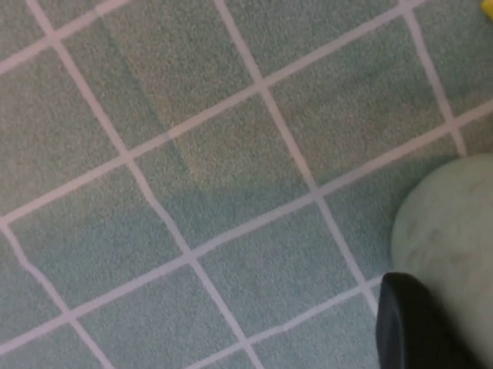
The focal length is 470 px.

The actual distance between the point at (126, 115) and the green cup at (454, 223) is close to 4.0 in.
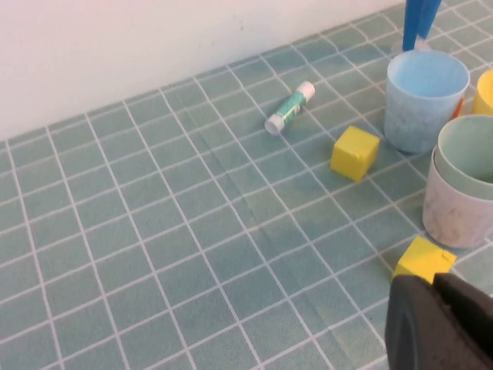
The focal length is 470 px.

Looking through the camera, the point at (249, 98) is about 23.3 in away.
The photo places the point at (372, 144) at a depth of 18.7 in.
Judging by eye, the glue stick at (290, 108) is 21.6 in from the camera.
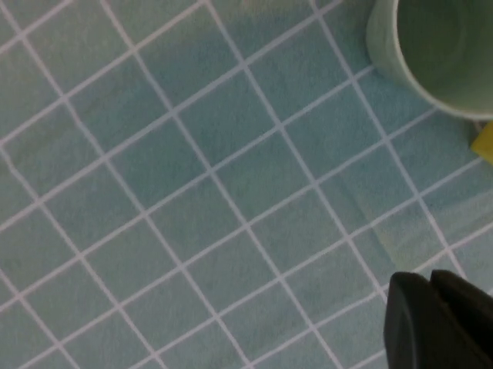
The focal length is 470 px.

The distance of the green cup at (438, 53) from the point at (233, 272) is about 6.9 in.
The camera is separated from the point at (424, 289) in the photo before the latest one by 4.0 in.
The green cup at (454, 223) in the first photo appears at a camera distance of 4.7 in.
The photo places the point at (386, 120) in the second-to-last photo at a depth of 20.1 in.
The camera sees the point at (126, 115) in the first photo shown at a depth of 6.0 in.
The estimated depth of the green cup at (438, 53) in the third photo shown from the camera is 10.5 in.
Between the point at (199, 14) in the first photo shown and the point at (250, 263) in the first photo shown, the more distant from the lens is the point at (250, 263) in the first photo shown.
